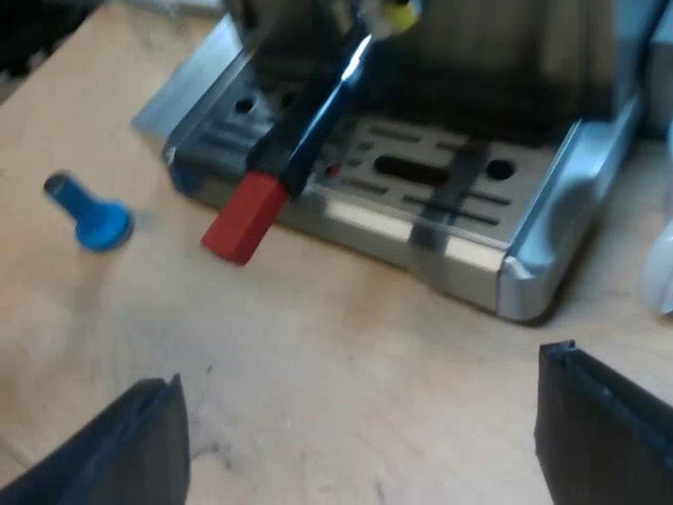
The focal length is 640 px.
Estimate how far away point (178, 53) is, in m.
0.695
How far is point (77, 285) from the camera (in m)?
0.543
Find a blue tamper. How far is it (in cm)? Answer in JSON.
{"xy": [92, 217], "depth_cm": 53.8}
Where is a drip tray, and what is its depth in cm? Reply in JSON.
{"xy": [422, 200], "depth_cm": 40.9}
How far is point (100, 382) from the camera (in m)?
0.479
